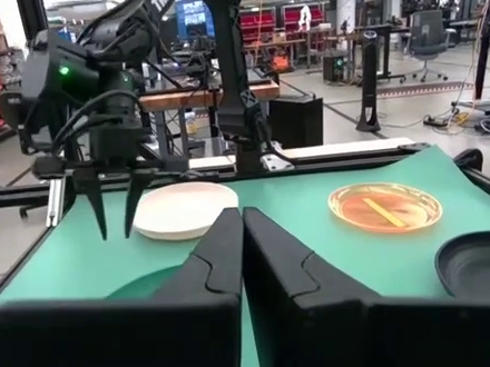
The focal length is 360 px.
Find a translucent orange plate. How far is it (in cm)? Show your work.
Pixel: (383, 207)
Endpoints: (330, 207), (441, 207)
Apparent size = 441 - 330 = 111 px
Actual size ≈ 15.7 cm
Depth = focal length * actual size / apparent size = 360 * 15.7 / 111 = 50.9 cm
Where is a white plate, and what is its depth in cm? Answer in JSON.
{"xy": [178, 211], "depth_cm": 61.8}
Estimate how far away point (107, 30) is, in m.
0.418
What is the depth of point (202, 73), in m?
2.181
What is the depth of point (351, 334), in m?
0.045
